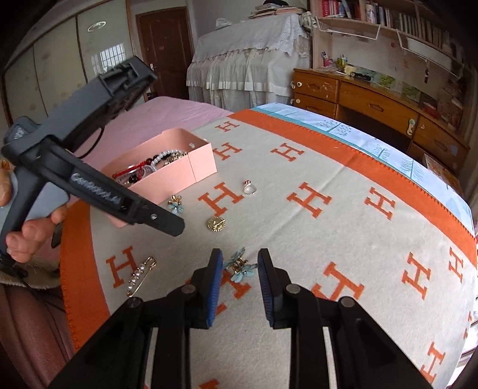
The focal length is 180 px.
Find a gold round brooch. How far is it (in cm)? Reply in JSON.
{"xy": [216, 223], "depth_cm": 19.9}
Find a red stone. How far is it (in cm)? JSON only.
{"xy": [249, 188], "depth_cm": 23.9}
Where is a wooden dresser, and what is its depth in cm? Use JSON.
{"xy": [373, 105], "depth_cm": 66.3}
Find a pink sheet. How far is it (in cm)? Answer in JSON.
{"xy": [149, 120], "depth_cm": 97.0}
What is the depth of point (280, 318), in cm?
6.5
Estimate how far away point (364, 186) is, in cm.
22.2
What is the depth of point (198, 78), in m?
1.69
